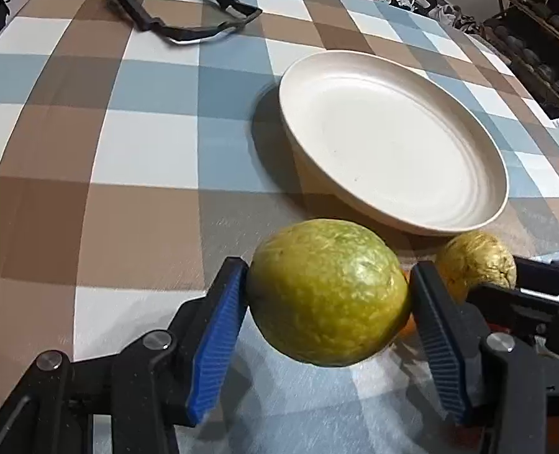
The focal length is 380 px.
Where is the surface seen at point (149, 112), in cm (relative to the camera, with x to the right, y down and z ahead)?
(-9.2, -7.6, 24.7)

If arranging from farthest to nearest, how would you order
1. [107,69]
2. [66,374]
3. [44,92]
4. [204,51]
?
1. [204,51]
2. [107,69]
3. [44,92]
4. [66,374]

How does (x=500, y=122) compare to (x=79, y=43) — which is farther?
(x=500, y=122)

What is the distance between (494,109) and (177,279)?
0.416 meters

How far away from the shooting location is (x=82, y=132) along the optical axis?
0.220 metres

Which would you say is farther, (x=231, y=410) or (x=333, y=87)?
(x=333, y=87)

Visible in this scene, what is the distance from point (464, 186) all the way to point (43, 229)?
30.1 centimetres

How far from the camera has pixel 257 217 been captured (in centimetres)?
22.2

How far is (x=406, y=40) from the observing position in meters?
0.447

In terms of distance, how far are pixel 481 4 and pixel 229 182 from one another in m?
2.356

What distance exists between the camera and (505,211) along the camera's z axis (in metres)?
0.289

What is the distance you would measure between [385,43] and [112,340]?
435 millimetres

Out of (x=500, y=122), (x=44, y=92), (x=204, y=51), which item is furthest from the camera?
(x=500, y=122)

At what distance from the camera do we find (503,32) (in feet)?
4.628

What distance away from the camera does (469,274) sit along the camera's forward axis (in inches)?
6.82

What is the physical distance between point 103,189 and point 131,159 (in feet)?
0.093

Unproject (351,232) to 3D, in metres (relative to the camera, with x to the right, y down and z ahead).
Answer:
(0.020, 0.002, 0.108)

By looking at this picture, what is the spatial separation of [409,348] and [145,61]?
28.1 cm

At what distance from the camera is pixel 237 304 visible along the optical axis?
0.111 meters

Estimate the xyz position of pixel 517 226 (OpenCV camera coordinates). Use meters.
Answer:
(0.202, 0.006, 0.282)

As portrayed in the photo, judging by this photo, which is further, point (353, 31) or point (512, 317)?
point (353, 31)

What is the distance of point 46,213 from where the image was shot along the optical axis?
184mm

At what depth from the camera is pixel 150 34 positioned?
0.988 feet
